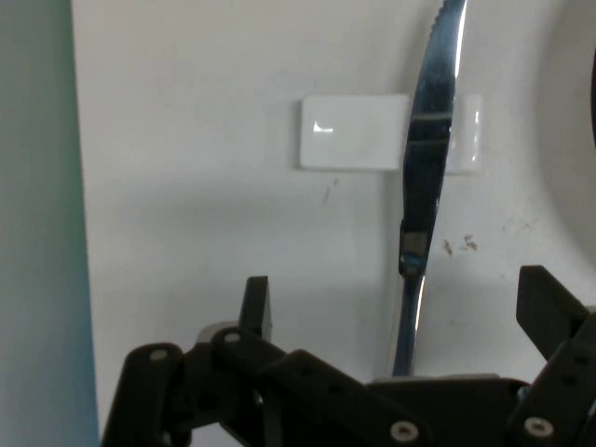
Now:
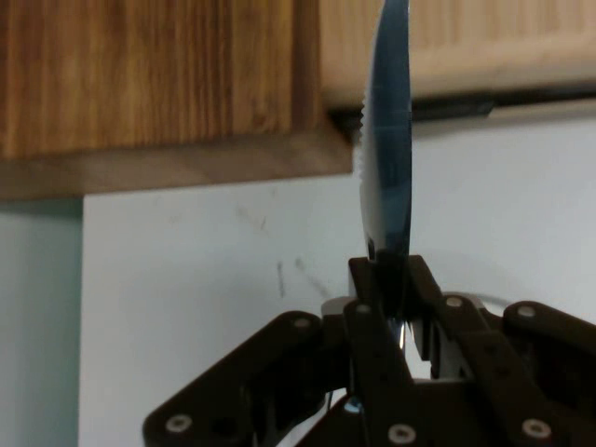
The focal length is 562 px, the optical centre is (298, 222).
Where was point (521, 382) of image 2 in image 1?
on the gripper
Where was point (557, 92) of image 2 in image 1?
out of view
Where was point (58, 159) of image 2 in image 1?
out of view
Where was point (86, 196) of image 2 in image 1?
out of view
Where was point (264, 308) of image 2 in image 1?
out of view
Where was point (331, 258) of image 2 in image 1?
out of view
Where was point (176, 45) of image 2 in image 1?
out of view
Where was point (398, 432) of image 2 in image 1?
on the gripper
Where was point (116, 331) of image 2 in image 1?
[138, 32]
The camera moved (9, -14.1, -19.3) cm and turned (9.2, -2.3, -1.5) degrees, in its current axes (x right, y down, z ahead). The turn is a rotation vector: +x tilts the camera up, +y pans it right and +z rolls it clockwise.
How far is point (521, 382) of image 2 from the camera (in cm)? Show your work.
Match in image 1: it moves with the camera, so can't triangulate
Estimated depth ≈ 10.4 cm
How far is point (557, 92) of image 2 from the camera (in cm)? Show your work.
Match in image 1: out of view, so can't triangulate
Estimated depth ≈ 34.9 cm
